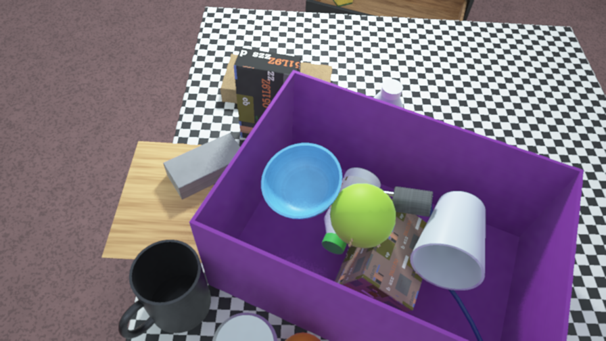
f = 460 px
The cup near (456, 231) is how far from the camera in cm?
Approx. 51.5 centimetres
How far off is the point at (342, 55) from whoever took this picture in cm?
Approx. 90.4 centimetres
Estimate the camera's range to the mug near (167, 283). In cm, please.
Approx. 61.4 centimetres
